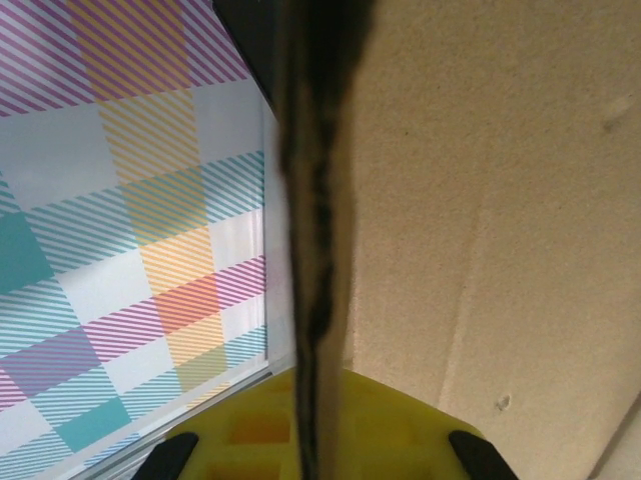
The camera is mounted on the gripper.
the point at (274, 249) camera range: 0.55m
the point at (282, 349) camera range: 0.68m
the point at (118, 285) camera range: 0.47m
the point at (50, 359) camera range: 0.48m
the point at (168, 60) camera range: 0.36m
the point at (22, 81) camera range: 0.31m
